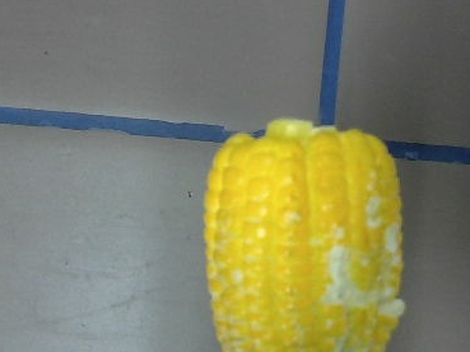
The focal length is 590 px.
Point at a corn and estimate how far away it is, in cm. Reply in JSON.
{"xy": [303, 202], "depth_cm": 14.1}
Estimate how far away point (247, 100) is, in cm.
37.5
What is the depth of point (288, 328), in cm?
14.2
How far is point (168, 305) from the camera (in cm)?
37.8
